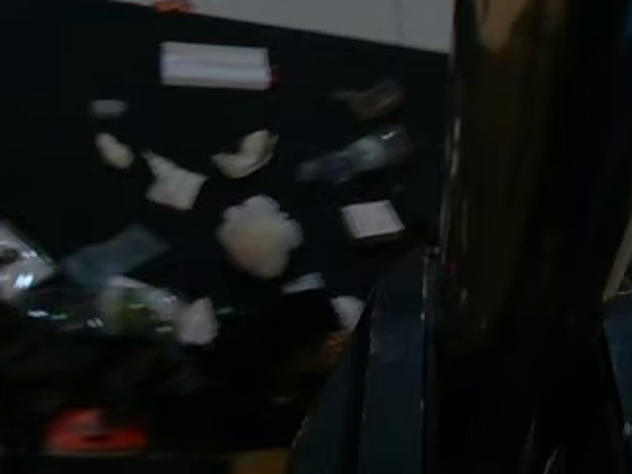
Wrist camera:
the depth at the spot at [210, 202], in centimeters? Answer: Roughly 115.3 cm.
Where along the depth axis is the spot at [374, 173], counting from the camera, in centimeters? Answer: Looks like 123.2 cm.
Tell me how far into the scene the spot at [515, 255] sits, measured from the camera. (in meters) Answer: It's roughly 0.066 m from the lens.
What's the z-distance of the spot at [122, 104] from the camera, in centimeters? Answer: I'd say 128.0 cm.
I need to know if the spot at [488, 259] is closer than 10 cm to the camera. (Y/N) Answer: Y
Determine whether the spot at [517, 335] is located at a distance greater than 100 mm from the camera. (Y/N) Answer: N
